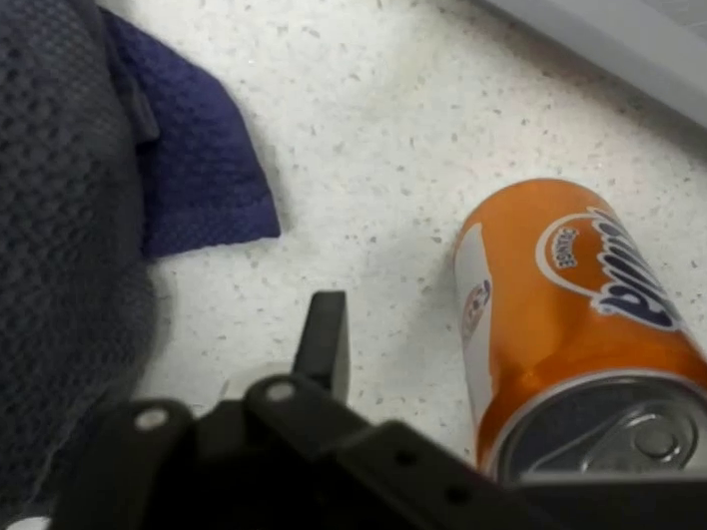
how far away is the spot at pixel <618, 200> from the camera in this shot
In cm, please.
Roughly 23.0cm from the viewpoint.
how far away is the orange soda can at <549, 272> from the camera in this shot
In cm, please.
Roughly 17.3cm from the viewpoint.
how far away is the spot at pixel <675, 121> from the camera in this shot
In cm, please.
Roughly 21.6cm from the viewpoint.
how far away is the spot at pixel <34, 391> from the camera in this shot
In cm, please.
Roughly 19.4cm from the viewpoint.
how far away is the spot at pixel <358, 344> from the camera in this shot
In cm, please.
Roughly 26.2cm from the viewpoint.
